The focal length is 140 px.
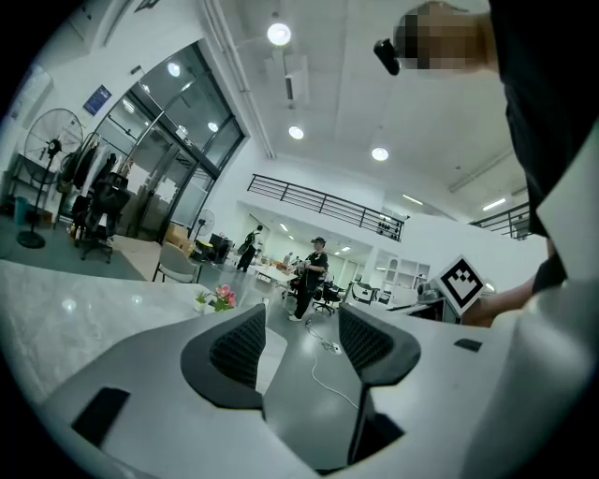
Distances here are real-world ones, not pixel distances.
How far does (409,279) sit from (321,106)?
5695 millimetres

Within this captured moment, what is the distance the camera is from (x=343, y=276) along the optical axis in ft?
26.150

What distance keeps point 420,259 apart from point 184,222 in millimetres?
6677

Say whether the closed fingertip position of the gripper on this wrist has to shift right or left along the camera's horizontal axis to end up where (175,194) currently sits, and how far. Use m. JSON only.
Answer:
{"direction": "left", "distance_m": 3.429}

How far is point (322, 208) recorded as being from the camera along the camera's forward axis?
200.81 inches

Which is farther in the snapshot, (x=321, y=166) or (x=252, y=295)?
(x=321, y=166)

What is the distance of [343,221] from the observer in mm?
4939

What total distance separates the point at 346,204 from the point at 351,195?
0.464 metres

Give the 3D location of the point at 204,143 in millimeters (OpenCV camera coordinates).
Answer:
(-2917, -2747, 3187)

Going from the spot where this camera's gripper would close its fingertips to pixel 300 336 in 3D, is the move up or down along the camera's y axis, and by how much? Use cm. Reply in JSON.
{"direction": "down", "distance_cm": 148.5}

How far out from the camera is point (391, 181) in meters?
4.985

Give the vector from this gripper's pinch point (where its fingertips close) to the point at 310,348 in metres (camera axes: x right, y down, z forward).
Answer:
(0.077, 1.489, 1.544)

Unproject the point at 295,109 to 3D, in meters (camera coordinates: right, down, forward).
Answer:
(-0.312, -4.527, 4.012)

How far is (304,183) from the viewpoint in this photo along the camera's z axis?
5367 mm

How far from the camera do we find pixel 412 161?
428.4 centimetres

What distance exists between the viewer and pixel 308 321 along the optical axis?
102.21 inches

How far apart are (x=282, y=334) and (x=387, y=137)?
625.8 cm

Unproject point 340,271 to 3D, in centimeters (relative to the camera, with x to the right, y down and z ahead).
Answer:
(211.9, 204.1, 802.0)

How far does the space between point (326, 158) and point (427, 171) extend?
4209 millimetres

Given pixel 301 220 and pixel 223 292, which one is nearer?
pixel 223 292

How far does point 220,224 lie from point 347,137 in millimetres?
5767

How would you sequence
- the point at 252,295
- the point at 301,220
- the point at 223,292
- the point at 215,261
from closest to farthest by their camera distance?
1. the point at 223,292
2. the point at 252,295
3. the point at 215,261
4. the point at 301,220

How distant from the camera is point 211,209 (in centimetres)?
404.0

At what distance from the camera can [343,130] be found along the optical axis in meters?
4.401

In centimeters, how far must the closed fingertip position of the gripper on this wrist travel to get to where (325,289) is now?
389.4

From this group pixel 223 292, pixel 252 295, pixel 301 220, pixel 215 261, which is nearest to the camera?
pixel 223 292

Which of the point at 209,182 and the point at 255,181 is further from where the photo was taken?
the point at 255,181
